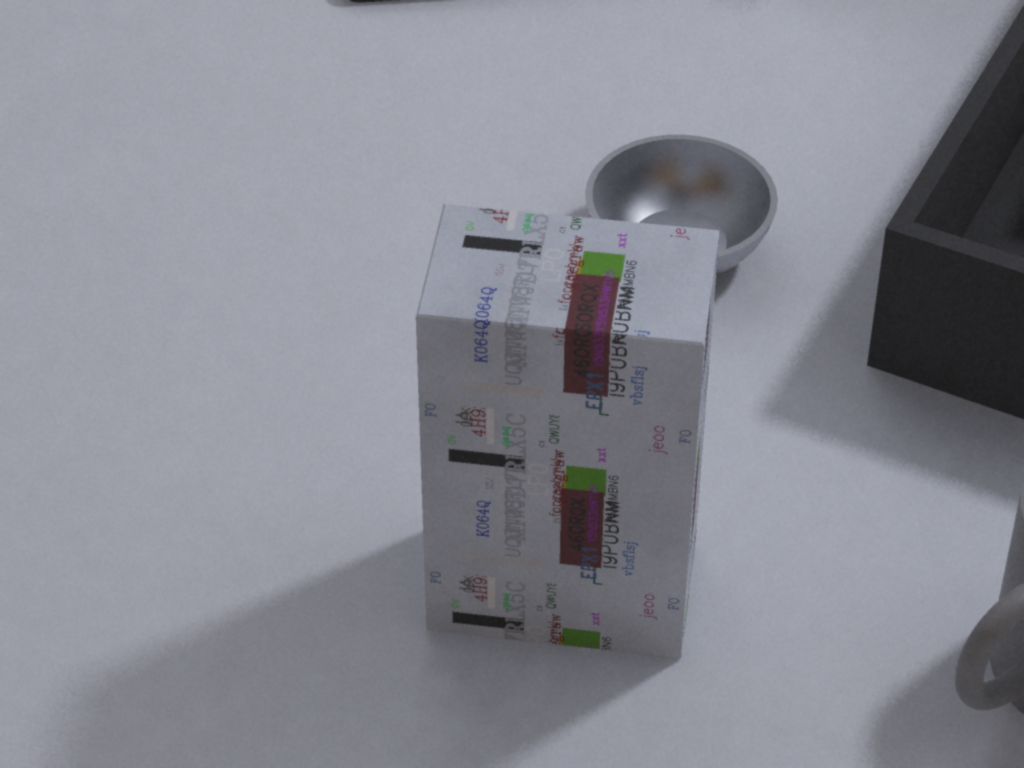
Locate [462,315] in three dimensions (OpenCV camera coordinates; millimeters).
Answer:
(-16, -22, 853)

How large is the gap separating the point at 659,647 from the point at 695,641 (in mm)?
17

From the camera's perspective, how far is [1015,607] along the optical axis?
0.881 metres

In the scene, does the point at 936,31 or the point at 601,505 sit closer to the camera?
the point at 601,505

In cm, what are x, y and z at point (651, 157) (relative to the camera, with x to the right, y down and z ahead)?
(6.0, -9.8, 112.5)

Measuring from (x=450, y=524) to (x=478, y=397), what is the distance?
0.217 feet

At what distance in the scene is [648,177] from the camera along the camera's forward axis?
1.128 meters

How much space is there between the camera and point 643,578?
92.9cm

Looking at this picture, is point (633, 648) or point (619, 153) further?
point (619, 153)

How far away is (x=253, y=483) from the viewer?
102.0 cm

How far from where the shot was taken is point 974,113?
1.064 meters

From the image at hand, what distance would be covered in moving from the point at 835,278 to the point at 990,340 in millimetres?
97

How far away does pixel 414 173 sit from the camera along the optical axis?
45.35 inches

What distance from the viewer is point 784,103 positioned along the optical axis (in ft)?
3.894

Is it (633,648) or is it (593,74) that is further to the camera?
(593,74)

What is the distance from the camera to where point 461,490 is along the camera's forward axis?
0.910 meters

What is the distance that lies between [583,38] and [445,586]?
36.6 cm
